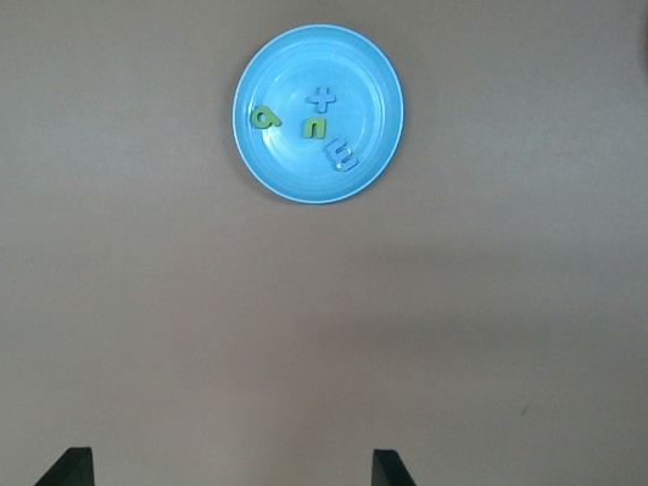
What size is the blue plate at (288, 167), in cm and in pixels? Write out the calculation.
Real size: about 20.1 cm
Edge pixels: (318, 24), (318, 204)
Size in the image = 204 - 24 = 180 px
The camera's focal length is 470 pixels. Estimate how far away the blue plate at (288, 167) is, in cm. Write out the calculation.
Depth = focal length * real size / size in the image = 470 * 20.1 / 180 = 52.5 cm
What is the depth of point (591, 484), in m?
0.664
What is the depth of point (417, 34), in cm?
54.9
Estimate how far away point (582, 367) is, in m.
0.628
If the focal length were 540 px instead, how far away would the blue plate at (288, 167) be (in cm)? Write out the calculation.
Depth = focal length * real size / size in the image = 540 * 20.1 / 180 = 60.3 cm
